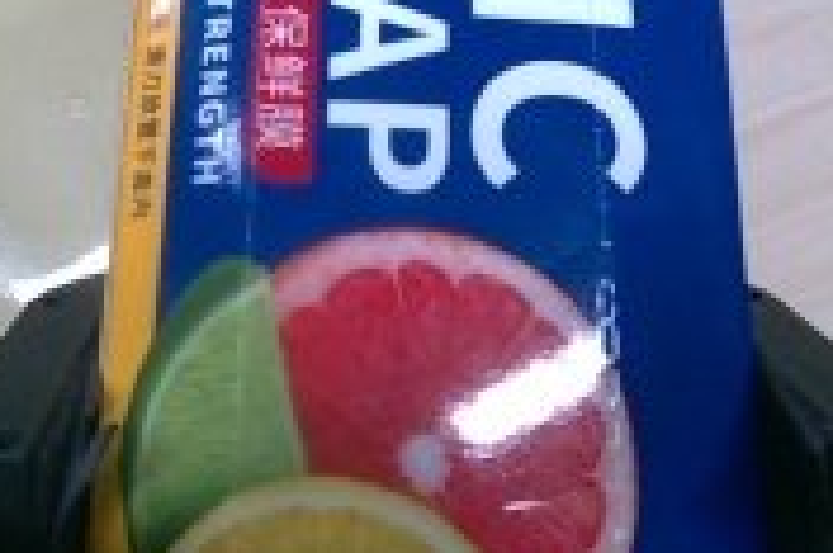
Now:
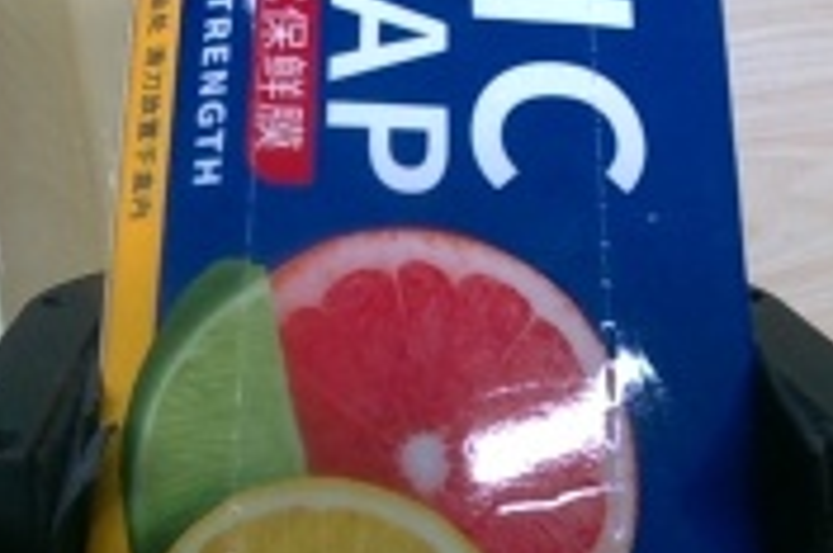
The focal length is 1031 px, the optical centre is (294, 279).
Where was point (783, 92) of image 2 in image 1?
hidden
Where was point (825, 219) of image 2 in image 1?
hidden
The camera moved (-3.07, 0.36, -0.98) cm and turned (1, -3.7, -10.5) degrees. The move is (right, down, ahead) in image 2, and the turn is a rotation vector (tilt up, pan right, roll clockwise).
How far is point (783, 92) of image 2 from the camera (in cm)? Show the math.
In image 1: hidden, so can't triangulate
Estimated depth ~ 40.5 cm
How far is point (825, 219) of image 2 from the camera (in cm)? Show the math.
In image 1: hidden, so can't triangulate
Estimated depth ~ 40.2 cm
